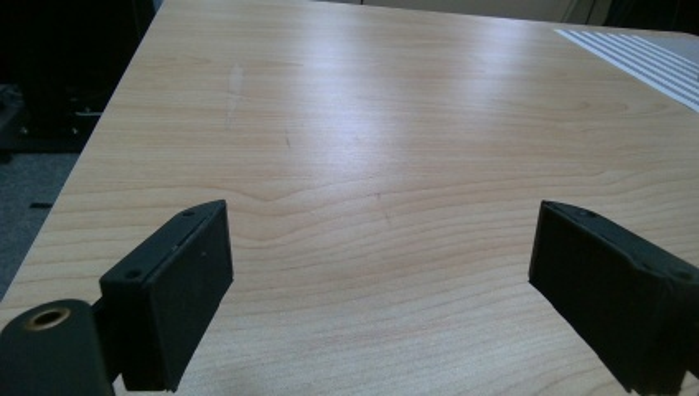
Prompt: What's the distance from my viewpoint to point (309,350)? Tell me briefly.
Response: Point (309,350) sits 0.126m from the camera.

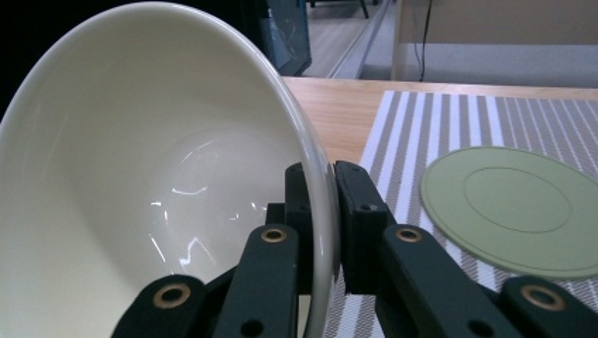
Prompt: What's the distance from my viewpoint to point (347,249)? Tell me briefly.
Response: Point (347,249) sits 0.077m from the camera.

